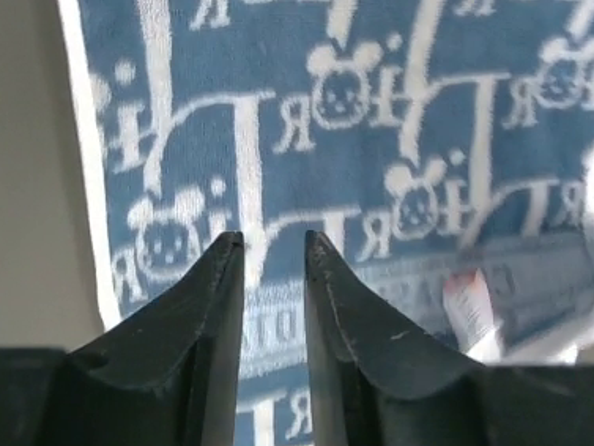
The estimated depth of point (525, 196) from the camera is 12.2 inches.
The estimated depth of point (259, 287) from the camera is 10.7 inches.
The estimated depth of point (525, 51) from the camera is 10.9 inches.
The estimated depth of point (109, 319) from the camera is 9.8 inches.
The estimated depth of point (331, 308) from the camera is 3.9 inches.
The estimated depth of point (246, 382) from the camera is 11.3 inches.
